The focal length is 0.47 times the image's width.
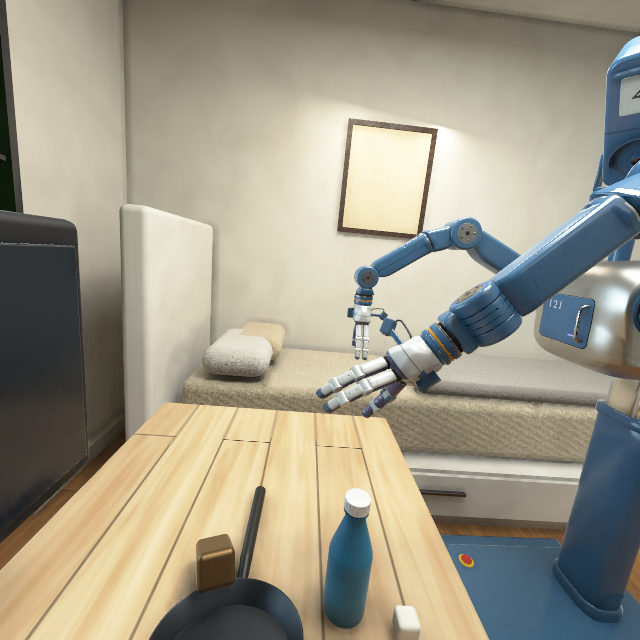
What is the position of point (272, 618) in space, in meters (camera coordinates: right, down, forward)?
(-0.063, 0.396, 0.422)

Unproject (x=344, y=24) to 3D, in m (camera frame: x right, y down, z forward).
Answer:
(0.141, -1.703, 1.833)

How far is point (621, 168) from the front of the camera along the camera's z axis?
74.0 centimetres

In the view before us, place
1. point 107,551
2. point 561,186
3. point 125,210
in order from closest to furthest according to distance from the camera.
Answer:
1. point 107,551
2. point 125,210
3. point 561,186

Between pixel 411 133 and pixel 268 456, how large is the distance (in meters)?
2.008

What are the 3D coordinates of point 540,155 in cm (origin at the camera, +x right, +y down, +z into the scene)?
(139.4, -104.0, 201.1)

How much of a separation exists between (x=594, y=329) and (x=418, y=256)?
461 millimetres

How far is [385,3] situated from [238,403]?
235.2 cm

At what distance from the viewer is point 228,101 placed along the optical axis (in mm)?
1892

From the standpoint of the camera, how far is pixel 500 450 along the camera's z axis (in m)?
1.596

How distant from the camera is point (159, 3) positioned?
1.782 m

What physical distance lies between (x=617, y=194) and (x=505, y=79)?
2.114 metres

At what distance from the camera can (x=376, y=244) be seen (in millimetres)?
2088

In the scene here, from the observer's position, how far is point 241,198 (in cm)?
200.3

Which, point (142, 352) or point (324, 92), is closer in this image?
point (142, 352)

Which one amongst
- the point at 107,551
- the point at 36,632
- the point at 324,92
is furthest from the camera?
the point at 324,92

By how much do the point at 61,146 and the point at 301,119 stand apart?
1.240 metres

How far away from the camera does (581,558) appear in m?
0.958

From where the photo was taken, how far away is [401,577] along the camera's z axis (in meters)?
0.504

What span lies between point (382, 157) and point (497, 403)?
61.21 inches

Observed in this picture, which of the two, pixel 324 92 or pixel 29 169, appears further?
pixel 324 92

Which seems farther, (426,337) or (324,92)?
(324,92)

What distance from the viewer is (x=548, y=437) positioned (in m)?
1.590
